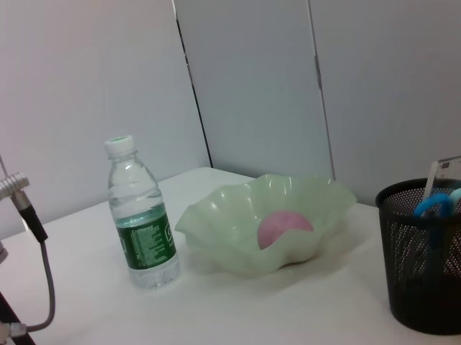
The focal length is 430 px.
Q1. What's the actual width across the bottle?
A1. 57 mm

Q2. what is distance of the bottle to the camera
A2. 484 mm

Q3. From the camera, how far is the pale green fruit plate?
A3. 585 mm

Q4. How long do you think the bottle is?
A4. 177 mm

